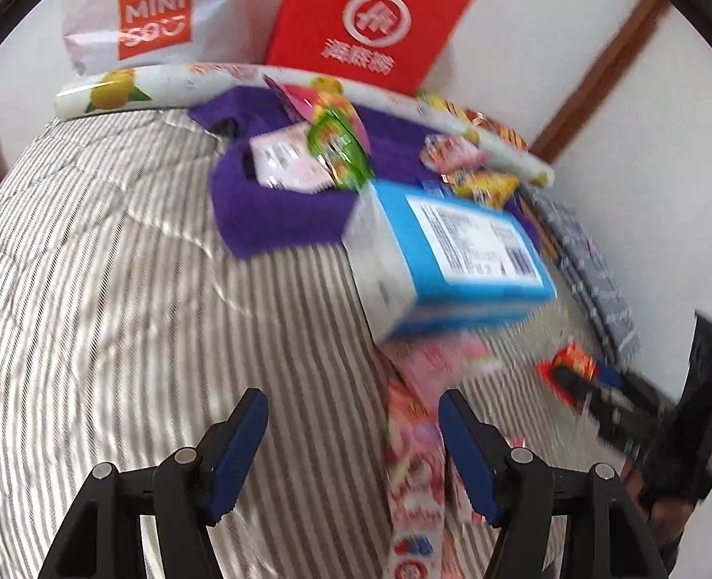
how about the spot at (428, 361), is it farther than 400 mm from the camera
Reply YES or NO.
NO

Distance from the spot at (299, 459) to the spot at (226, 280)? Use mm. A rough figure will do. Number only.
112

What's nearer the camera in this picture, the spot at (299, 459) or the spot at (601, 309)?
spot at (299, 459)

how much behind the spot at (208, 138) is the spot at (335, 84)
Use mm. A rough figure will do. Number only.
59

Give me the range from the camera to the spot at (226, 280). Use mm. A rough figure will do. Number only.
177

